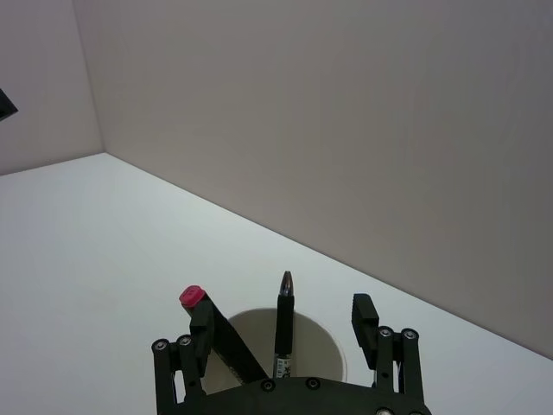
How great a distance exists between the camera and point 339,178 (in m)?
0.429

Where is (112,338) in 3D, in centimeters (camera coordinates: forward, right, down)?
(34.5, -16.6, 13.3)

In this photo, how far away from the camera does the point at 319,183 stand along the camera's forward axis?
452 millimetres

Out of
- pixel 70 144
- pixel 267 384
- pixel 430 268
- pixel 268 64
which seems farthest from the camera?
pixel 70 144

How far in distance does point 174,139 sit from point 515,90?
1.657 ft

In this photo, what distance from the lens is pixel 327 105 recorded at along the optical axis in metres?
0.403

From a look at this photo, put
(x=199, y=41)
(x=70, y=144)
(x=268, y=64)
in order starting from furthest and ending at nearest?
1. (x=70, y=144)
2. (x=199, y=41)
3. (x=268, y=64)

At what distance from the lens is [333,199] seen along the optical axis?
447 mm

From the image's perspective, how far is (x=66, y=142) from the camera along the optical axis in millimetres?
724

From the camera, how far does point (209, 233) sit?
51.7cm

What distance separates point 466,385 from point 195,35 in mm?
534

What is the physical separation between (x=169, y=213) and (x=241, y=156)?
15.5 centimetres

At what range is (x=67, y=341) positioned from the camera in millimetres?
341

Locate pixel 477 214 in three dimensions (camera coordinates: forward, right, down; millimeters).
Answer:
(338, 203, 7)

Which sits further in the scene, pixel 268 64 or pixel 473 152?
pixel 268 64

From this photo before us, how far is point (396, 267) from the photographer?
1.382 feet

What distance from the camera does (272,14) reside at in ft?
1.318

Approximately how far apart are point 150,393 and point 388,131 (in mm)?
345

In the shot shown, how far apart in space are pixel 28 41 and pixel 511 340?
865mm

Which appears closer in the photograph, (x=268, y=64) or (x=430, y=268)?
(x=430, y=268)

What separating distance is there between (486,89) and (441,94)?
0.037m

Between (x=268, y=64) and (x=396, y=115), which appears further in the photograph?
(x=268, y=64)

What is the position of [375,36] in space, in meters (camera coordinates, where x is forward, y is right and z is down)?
(0.340, 0.101, -0.172)
